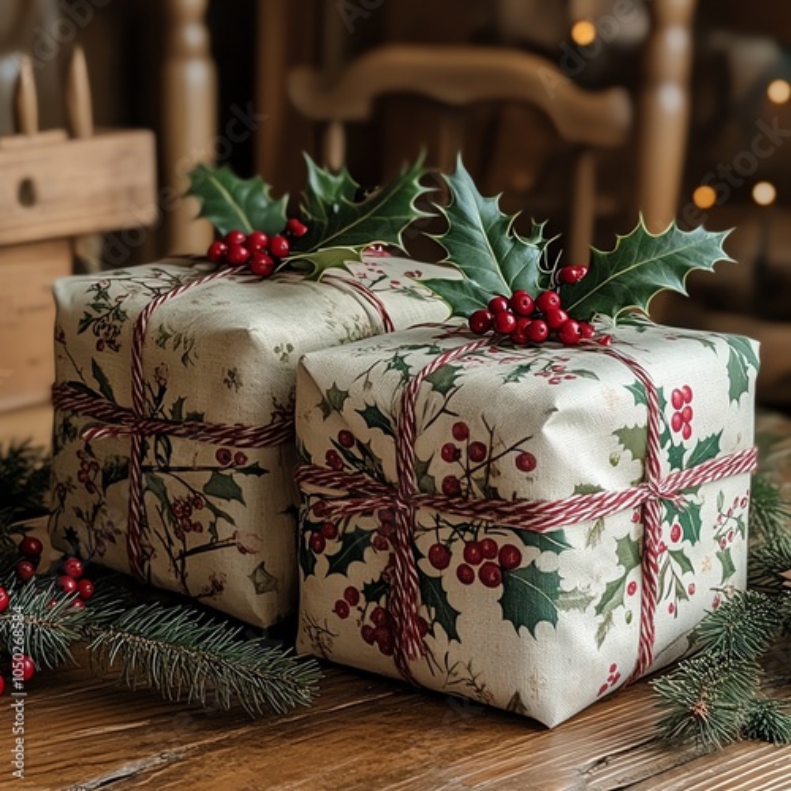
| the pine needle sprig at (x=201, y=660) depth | 88.8 cm. |
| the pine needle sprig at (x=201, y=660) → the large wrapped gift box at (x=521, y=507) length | 14.8 cm. |
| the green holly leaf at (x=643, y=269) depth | 92.1 cm. |
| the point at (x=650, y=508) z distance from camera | 87.9 cm. |
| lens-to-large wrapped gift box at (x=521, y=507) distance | 84.7 cm. |
